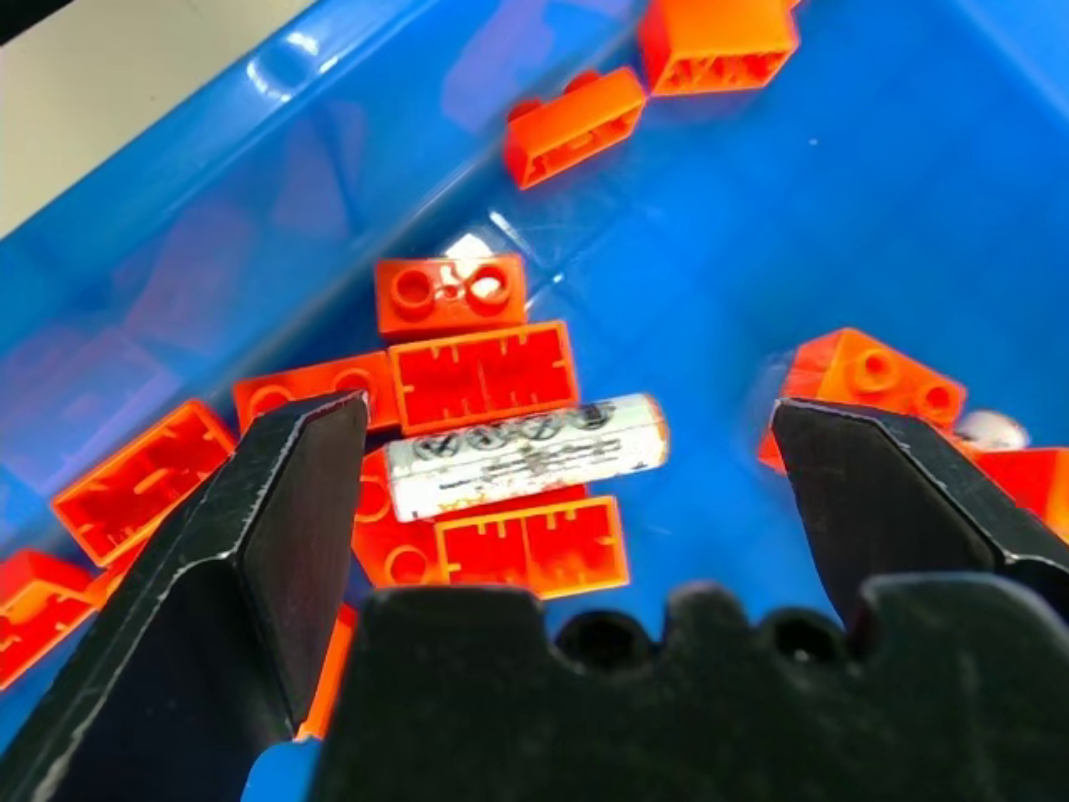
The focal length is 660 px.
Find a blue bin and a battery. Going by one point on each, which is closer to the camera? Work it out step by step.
Blue bin: pixel (881, 192), depth: about 16.1 cm
Battery: pixel (513, 458), depth: about 12.0 cm
Depths: 12.0 < 16.1
Closer to the camera: battery
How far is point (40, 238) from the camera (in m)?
0.072
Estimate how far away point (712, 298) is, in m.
0.151
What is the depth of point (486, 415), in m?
0.131
